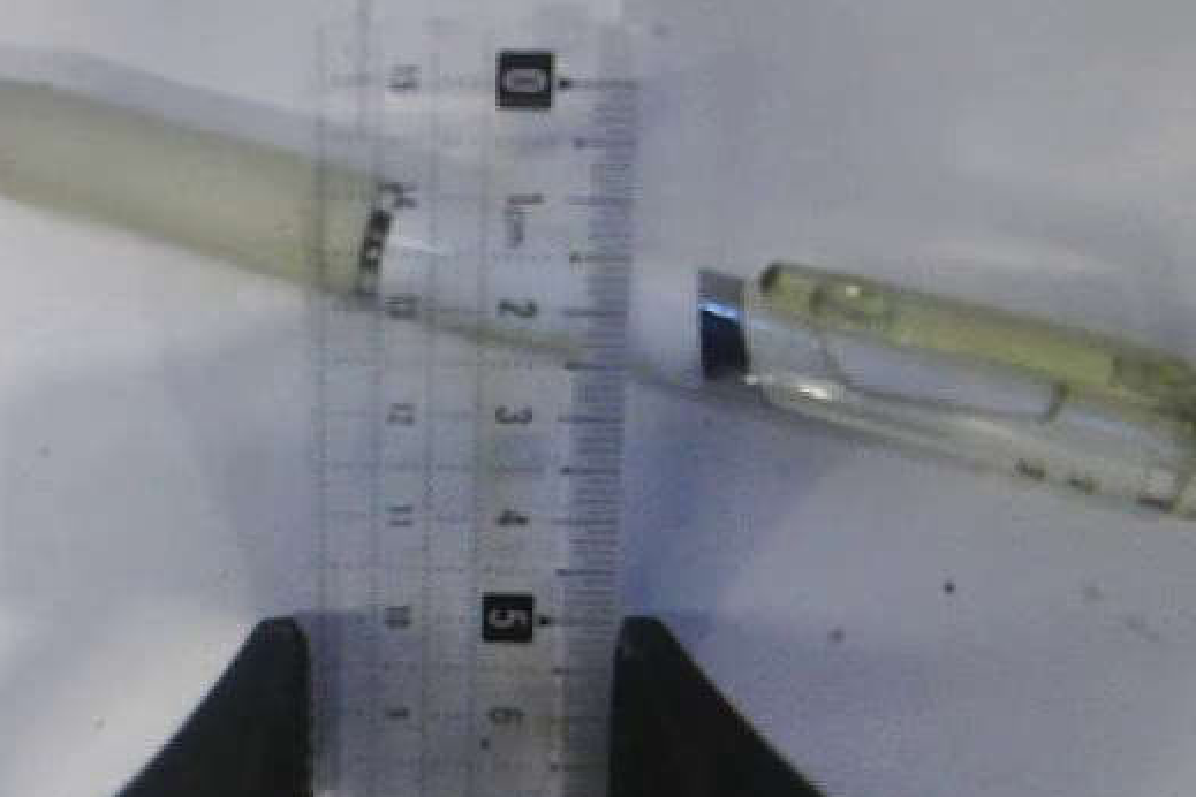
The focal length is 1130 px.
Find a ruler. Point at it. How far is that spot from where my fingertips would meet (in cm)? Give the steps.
Where the fingertips would meet: pixel (452, 651), depth ≈ 12.1 cm
Ruler: pixel (482, 90), depth ≈ 9.9 cm
Forward = object depth − fingertip depth = 9.9 − 12.1 = -2.2 cm
Right of the fingertips ≈ 0.3 cm
Down from the fingertips ≈ -5.4 cm
Straight-line distance = √(forward² + right² + down²) = √((-2.2)² + 0.3² + (-5.4)²) = 5.8 cm
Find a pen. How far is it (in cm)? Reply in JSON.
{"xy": [1086, 413], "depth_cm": 10.8}
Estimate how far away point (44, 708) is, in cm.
12.6
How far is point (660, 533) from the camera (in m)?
0.12
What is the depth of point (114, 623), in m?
0.12
